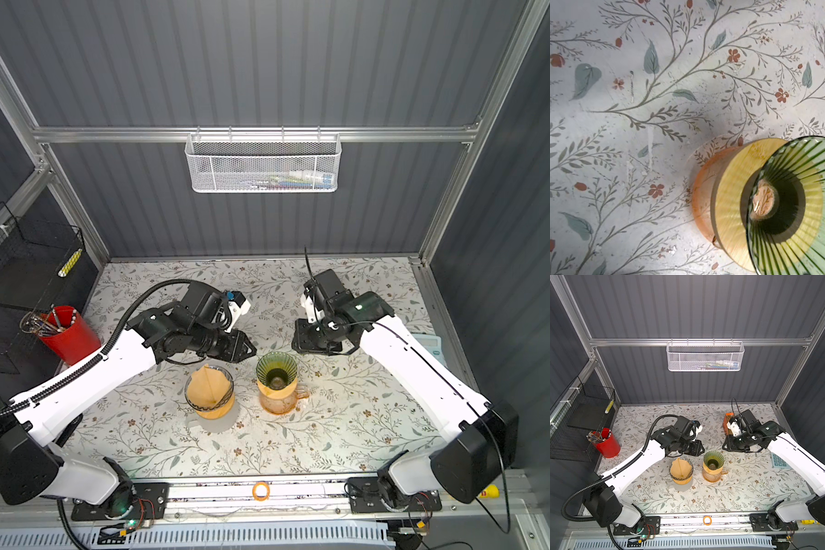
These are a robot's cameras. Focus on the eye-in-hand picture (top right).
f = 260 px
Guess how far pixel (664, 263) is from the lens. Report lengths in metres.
0.280 m

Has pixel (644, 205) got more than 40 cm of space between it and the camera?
no

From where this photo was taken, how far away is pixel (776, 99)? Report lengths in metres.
0.315 m

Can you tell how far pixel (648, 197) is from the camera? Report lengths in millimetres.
280 mm

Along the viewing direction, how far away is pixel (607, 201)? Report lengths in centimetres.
27.4 cm

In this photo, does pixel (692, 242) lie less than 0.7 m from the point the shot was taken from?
yes

